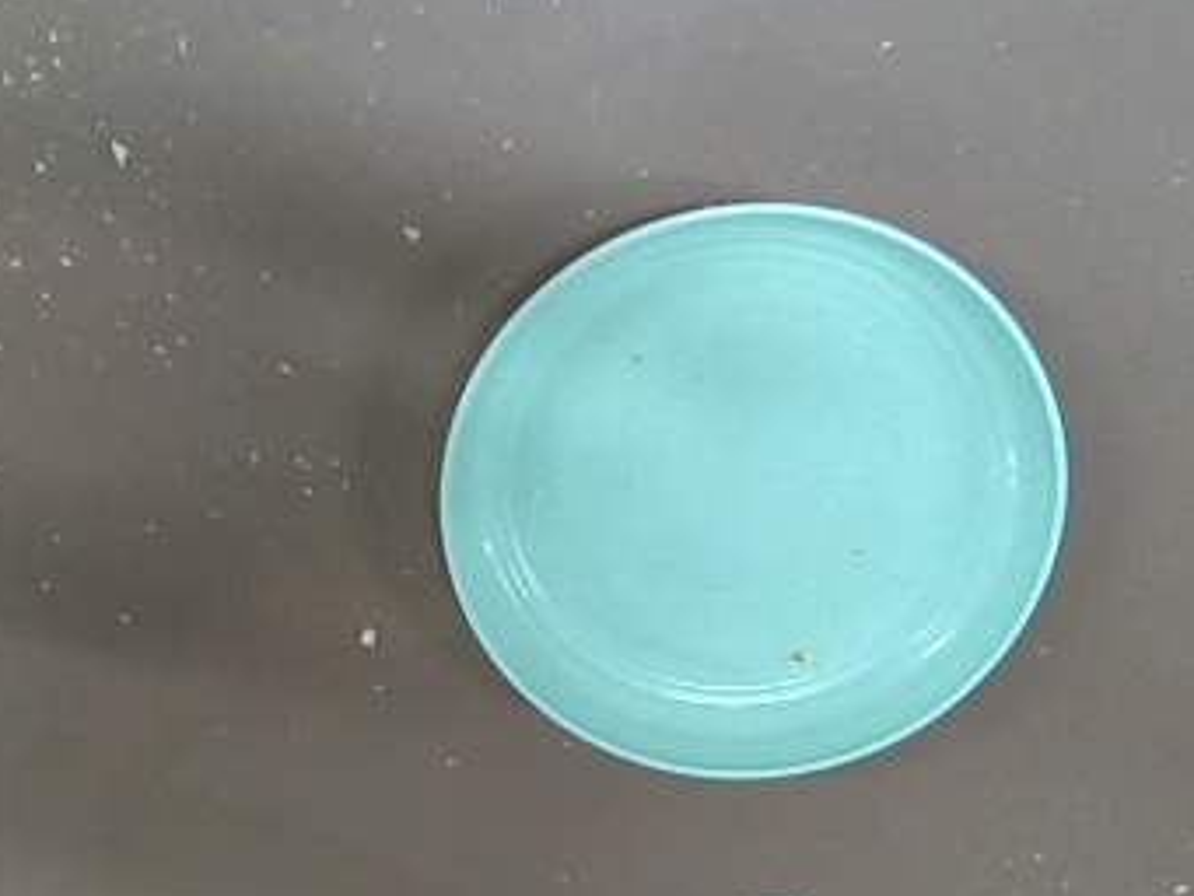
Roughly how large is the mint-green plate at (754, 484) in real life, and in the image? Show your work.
Actual size ≈ 20.0 cm
Edge pixels: (442, 490), (1066, 490)
Apparent size = 1066 − 442 = 624 px
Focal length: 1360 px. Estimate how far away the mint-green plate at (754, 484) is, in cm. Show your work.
Distance = focal length × actual size / apparent size = 1360 × 20.0 / 624 = 43.6 cm
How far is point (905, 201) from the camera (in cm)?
42.8
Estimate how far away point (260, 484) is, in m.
0.475
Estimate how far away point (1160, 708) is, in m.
0.477
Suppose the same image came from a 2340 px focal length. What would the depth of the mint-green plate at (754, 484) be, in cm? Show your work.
Distance = focal length × actual size / apparent size = 2340 × 20.0 / 624 = 75.0 cm
